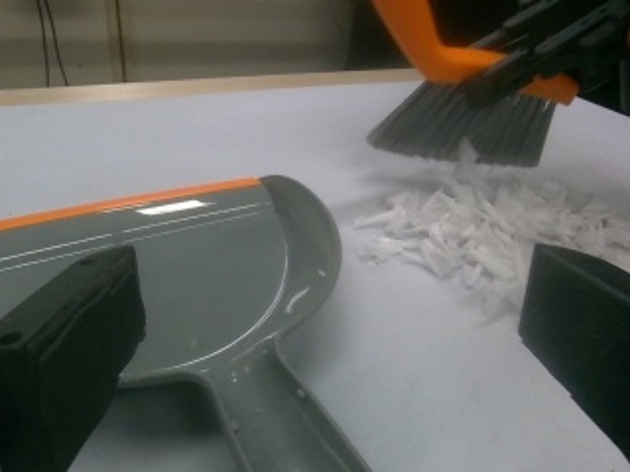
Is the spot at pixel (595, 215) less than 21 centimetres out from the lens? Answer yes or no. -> No.
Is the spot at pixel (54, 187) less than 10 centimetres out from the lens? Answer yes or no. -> No.
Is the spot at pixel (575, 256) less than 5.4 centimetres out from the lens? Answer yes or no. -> No.
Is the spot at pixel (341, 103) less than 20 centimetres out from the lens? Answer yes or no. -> No.
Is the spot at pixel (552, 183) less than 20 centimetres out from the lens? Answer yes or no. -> No.
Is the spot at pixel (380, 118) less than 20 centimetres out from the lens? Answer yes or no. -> No.
